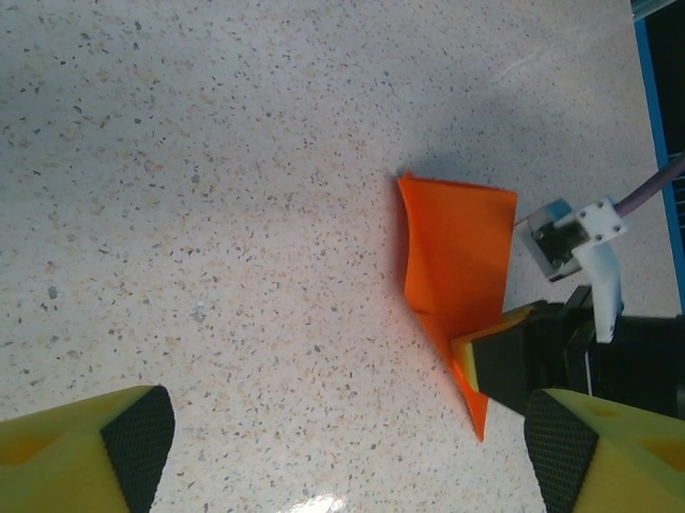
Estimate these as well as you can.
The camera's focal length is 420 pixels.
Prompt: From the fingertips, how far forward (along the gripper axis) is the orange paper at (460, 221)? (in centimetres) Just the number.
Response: 19.7

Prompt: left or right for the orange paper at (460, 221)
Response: right

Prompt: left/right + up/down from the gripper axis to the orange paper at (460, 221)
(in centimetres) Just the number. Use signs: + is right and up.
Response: [7.5, -3.5]

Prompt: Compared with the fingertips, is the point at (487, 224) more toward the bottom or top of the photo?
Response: top

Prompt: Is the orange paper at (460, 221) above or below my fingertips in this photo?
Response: above

